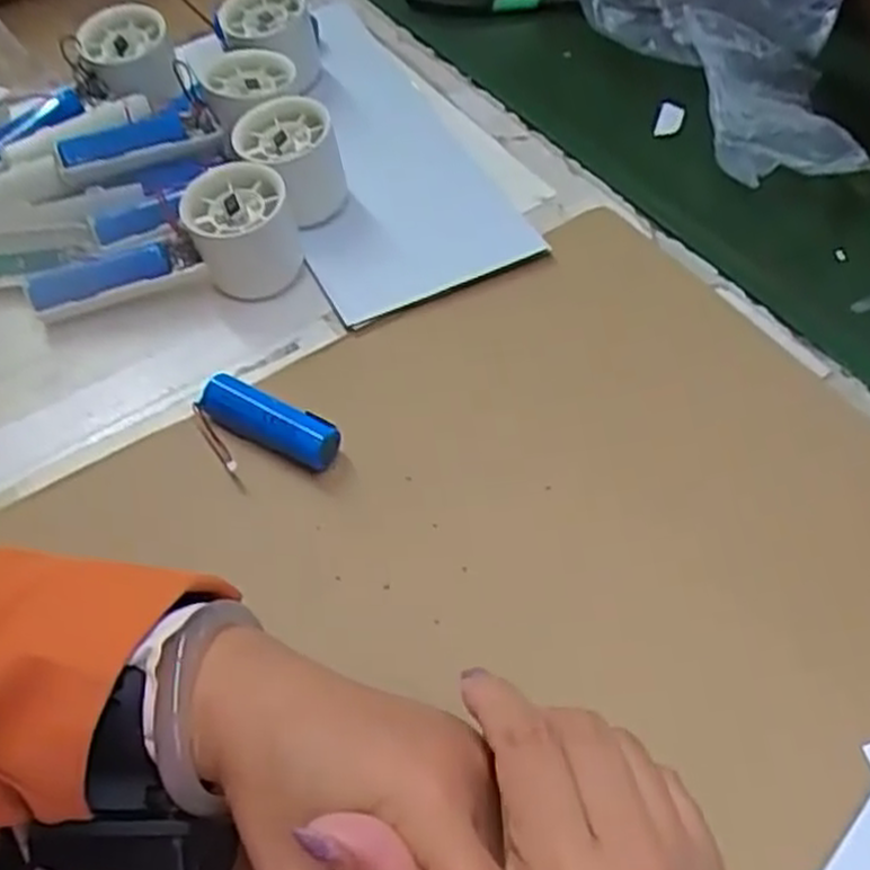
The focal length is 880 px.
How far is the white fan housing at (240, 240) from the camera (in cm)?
49.1
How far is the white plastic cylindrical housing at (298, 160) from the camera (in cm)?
51.9
